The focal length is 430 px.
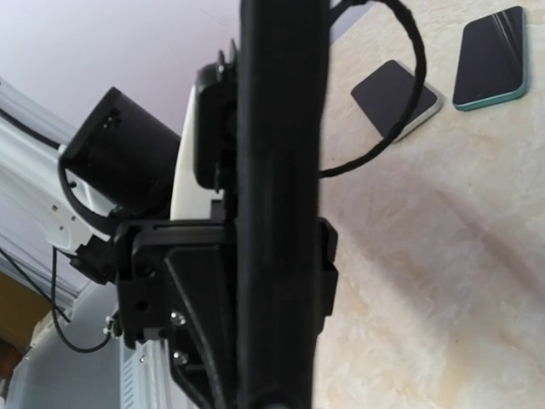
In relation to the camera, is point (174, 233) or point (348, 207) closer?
point (174, 233)

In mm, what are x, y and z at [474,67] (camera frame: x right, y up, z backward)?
(206, 137, -398)

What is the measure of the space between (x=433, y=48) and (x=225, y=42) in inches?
13.70

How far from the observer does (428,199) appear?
0.358m

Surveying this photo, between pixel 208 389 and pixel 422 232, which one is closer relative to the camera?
pixel 208 389

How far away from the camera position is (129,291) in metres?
0.176

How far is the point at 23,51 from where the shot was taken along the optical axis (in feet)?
2.022

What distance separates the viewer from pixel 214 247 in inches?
6.54

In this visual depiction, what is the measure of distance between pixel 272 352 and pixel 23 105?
0.311 metres

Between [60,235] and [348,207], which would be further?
[60,235]

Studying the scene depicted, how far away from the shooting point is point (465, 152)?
35.8 cm

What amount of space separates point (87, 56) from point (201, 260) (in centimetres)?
61.2

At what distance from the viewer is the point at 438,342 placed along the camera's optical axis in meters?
0.277

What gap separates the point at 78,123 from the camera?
27.23 inches

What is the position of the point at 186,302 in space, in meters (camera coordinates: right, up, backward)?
(-0.028, -0.033, -0.146)

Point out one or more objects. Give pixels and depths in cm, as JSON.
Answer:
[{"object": "teal-edged phone", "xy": [488, 58], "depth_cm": 39.3}]

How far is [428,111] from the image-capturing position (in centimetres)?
41.1

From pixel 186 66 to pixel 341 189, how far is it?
38.6cm
